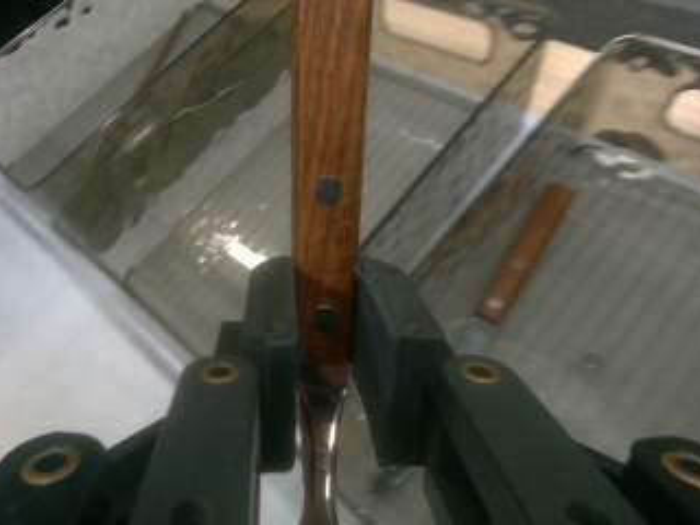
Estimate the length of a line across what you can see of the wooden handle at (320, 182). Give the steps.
Physical span ~ 1.2 cm
Edge pixels: (292, 182), (362, 182)
Span in the image = 362 - 292 = 70 px
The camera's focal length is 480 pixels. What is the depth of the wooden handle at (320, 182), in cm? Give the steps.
Distance from the camera = focal length * physical span / span in the image = 480 * 1.2 / 70 = 8.2 cm
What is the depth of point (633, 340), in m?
0.24
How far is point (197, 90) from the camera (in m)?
0.32
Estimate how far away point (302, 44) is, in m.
0.08
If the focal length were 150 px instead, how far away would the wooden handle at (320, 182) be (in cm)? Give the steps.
Distance from the camera = focal length * physical span / span in the image = 150 * 1.2 / 70 = 2.6 cm
